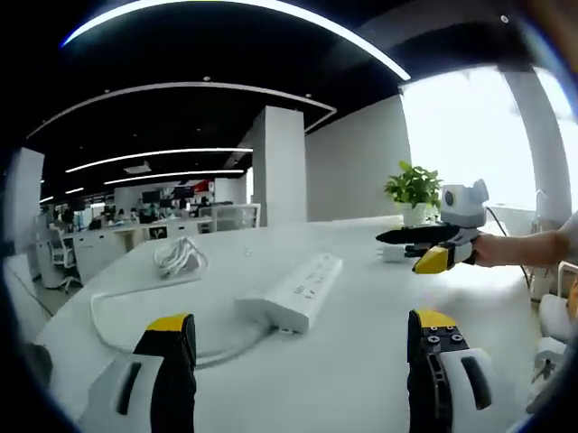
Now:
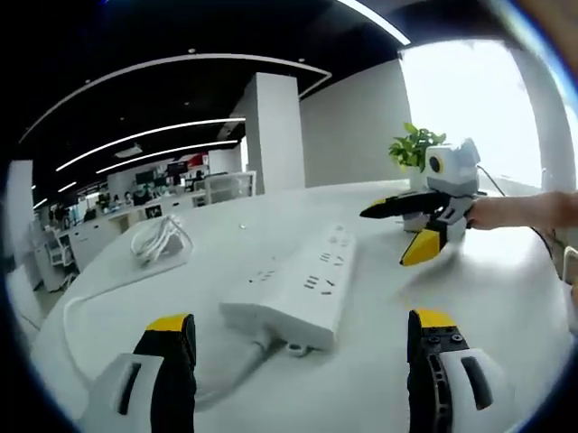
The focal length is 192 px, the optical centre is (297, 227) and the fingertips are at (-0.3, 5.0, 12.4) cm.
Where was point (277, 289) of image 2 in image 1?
[278, 292]
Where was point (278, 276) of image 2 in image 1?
[278, 286]
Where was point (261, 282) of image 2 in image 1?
[264, 289]
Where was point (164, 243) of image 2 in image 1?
[185, 260]
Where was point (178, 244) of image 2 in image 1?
[195, 262]
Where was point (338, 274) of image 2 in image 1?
[324, 287]
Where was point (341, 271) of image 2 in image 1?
[327, 285]
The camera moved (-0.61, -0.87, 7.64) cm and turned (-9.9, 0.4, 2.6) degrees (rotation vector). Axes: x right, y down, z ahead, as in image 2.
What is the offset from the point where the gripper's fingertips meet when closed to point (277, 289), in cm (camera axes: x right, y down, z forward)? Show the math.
Match in image 1: (278, 292)
Lens distortion: small
With the camera's turn undone = (278, 292) rotated by (9.9, -0.4, -2.6) degrees = (280, 258)
Shift in y = 258 - 289 = -31 px
Pixels from centre = 258 - 227 = 31 px
Depth = (focal length * move down - pixels from centre * move ahead) / shift = (192 * (-0.87) - 31 * 7.64) / (-31) = (-167.04 - 236.84) / (-31) = -403.88 / (-31) = 13.0 cm
Right of the camera ≈ -1.4 cm
Down from the camera ≈ 4.4 cm
From the fingertips = (right, down, depth) - fingertips = (-1.4, 4.4, 13.0) - (-0.3, 5.0, 12.4) = (-1.1, -0.6, 0.6) cm
Between the fingers? maybe
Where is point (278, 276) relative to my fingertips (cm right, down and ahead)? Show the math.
Match in image 1: (278, 286)
Lens distortion: too large to triangulate
Estimated depth ≈ 15.4 cm
Right of the camera = (x - centre x) * depth / focal length = (278 - 297) * 15.4 / 192 = -1.5 cm
Down from the camera = (y - centre y) * depth / focal length = (276 - 227) * 15.4 / 192 = 3.9 cm
From the fingertips = (right, down, depth) - fingertips = (-1.5, 3.9, 15.4) - (-0.3, 5.0, 12.4) = (-1.2, -1.1, 3.0) cm
Between the fingers? no
